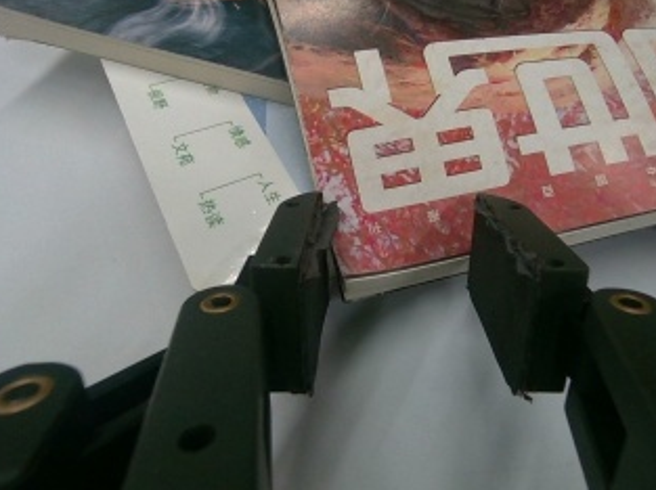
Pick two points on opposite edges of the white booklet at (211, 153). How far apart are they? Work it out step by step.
Physical size ≈ 3.2 cm
Edge pixels: (147, 179), (262, 133)
Size in the image = √((262 − 147)² + (179 − 133)²) = 124 px
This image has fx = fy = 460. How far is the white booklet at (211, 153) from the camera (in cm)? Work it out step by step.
Depth = focal length × physical size ÷ size in the image = 460 × 3.2 ÷ 124 = 11.9 cm
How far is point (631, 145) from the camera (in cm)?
11.2
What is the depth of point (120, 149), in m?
0.140
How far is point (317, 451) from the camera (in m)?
0.100
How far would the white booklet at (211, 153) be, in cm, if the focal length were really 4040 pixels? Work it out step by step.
Depth = focal length × physical size ÷ size in the image = 4040 × 3.2 ÷ 124 = 104.3 cm
